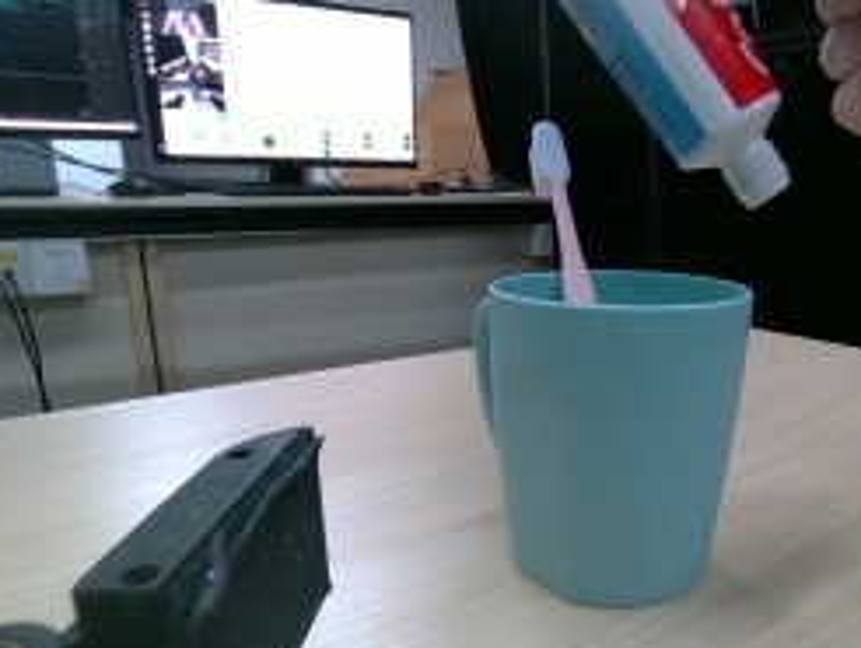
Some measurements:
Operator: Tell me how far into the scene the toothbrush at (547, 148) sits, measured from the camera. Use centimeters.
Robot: Maybe 30.2 cm.
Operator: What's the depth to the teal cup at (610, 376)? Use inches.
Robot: 8.6 in.
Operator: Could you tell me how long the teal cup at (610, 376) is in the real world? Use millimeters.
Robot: I'd say 125 mm.
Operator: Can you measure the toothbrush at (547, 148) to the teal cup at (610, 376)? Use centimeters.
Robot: The distance is about 12.7 cm.
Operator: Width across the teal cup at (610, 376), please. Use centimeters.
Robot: roughly 7.9 cm
